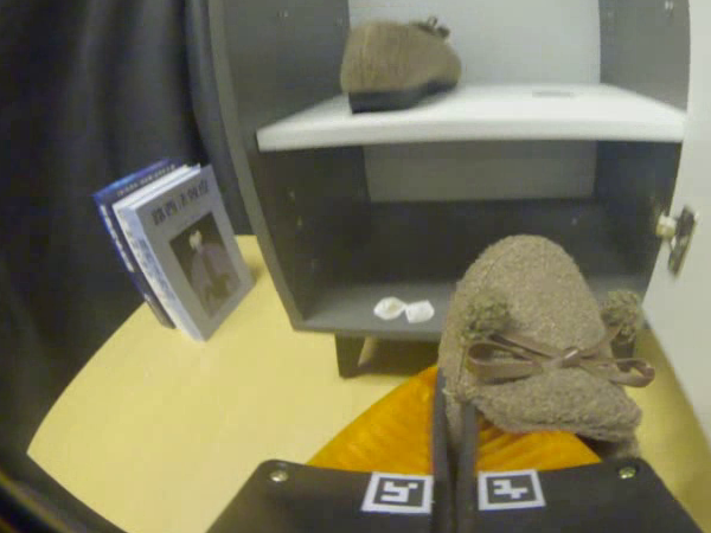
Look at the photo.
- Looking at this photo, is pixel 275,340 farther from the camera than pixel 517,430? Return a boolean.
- True
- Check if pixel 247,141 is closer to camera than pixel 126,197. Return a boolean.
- True
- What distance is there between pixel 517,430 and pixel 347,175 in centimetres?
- 41.5 centimeters.
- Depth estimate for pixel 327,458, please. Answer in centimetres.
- 9.2 centimeters.
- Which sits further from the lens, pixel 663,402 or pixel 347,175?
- Pixel 347,175.
